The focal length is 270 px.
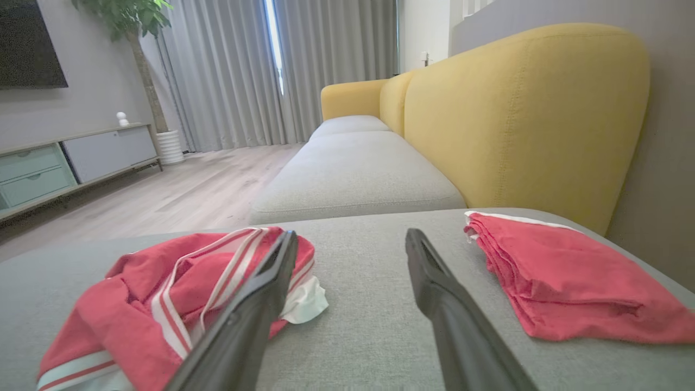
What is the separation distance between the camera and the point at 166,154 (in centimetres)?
292.9

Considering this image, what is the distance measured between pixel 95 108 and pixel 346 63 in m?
2.629

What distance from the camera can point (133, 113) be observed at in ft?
9.254

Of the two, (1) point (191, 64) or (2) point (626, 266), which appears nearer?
(2) point (626, 266)

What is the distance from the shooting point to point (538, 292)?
0.764ft

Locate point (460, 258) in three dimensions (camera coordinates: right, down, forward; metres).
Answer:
(0.139, 0.051, 0.331)

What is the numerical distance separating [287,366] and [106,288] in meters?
0.157

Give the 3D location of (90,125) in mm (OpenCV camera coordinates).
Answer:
(-2318, -829, 2316)

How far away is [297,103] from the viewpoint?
11.348ft

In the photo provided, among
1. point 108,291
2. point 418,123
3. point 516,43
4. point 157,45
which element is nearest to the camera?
point 108,291

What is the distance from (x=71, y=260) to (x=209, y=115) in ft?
12.075

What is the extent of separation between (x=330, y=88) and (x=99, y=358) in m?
2.870

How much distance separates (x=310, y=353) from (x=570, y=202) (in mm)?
645

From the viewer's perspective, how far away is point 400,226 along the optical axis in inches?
16.75

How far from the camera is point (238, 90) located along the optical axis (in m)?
3.396

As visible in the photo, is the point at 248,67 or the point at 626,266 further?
the point at 248,67

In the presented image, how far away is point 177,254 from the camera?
0.253 metres

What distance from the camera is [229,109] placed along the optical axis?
349.1cm

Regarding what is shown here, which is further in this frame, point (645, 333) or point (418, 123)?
point (418, 123)

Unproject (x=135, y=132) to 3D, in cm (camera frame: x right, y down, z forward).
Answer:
(-195.8, -77.9, 241.3)

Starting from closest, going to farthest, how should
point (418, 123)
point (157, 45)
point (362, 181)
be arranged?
point (362, 181), point (418, 123), point (157, 45)

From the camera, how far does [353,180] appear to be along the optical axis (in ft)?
2.374

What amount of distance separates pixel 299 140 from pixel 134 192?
2023 mm
